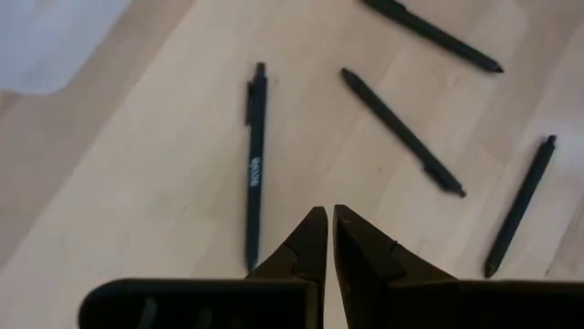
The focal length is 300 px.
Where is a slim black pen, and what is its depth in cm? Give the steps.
Pixel: (258, 83)
Edge pixels: (248, 269), (258, 63)
Apparent span = sqrt((258 - 248)**2 + (269 - 63)**2) = 206 px
Real span ~ 14.4 cm
Depth = focal length * real span / apparent span = 300 * 14.4 / 206 = 21.0 cm
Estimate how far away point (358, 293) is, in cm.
6.3
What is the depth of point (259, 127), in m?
0.207
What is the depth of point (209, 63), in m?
0.201
